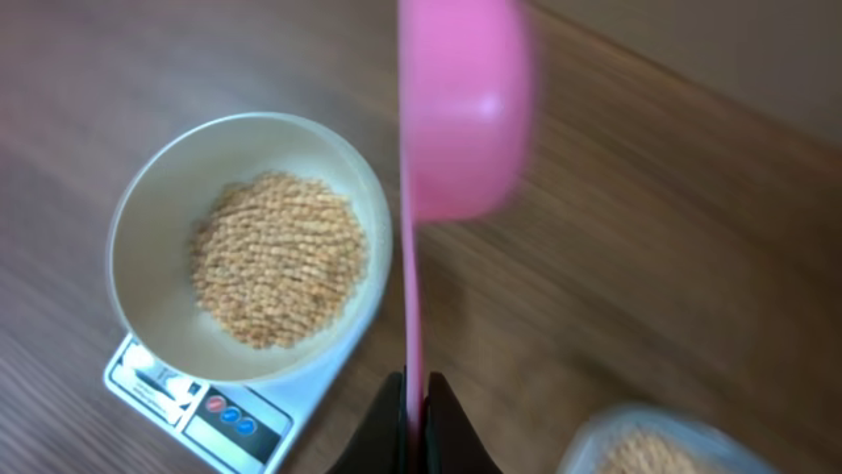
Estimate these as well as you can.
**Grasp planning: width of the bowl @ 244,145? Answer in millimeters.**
Roughly 170 millimeters.

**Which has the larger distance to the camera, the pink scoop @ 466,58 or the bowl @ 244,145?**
The bowl.

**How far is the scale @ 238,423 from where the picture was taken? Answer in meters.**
Roughly 0.308 meters.

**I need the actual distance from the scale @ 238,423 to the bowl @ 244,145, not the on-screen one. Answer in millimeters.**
Roughly 200 millimeters.

